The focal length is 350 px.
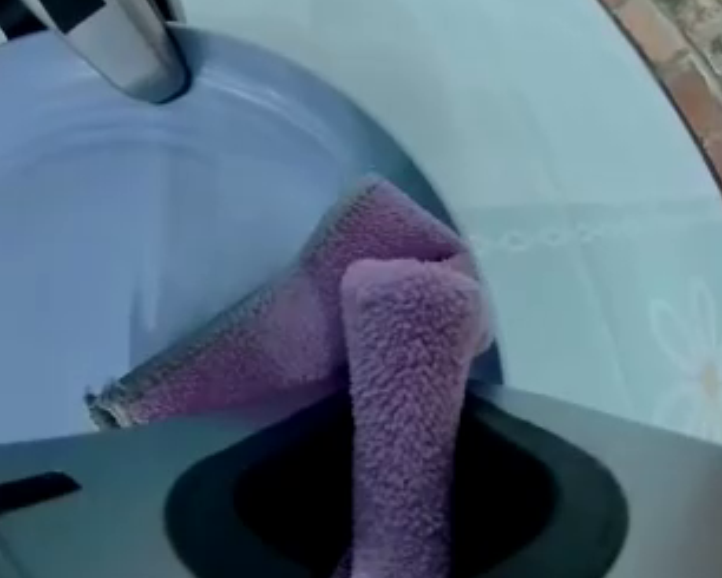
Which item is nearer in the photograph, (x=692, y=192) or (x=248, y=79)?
(x=248, y=79)

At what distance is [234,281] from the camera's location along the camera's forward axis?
0.13 metres

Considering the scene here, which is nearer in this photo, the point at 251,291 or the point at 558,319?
the point at 251,291

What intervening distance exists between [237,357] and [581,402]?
0.15m

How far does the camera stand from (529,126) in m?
0.20

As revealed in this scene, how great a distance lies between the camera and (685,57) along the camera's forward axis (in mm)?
245

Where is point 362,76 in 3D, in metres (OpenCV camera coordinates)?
(-0.002, -0.115, 0.171)

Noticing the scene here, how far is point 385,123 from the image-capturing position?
0.546ft

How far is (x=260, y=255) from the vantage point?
0.13 meters

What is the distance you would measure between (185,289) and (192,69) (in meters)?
0.09

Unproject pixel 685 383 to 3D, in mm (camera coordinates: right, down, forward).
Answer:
(197, 72, 174)

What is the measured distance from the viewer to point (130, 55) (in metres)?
0.10

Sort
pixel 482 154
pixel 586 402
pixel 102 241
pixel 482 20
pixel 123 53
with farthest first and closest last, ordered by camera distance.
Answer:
pixel 482 20
pixel 482 154
pixel 586 402
pixel 102 241
pixel 123 53

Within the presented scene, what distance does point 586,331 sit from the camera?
0.540ft

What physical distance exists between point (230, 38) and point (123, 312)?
0.349 ft

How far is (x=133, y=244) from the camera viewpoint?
0.12m

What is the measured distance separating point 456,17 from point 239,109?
19.8cm

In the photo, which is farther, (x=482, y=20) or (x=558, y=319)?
(x=482, y=20)

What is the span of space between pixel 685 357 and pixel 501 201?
165 millimetres

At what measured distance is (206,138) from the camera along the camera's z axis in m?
0.13

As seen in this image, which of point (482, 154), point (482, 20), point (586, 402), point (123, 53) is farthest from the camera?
point (482, 20)

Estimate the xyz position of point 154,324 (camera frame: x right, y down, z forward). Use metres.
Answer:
(-0.070, 0.014, 0.118)

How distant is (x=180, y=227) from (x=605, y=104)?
12.64 inches
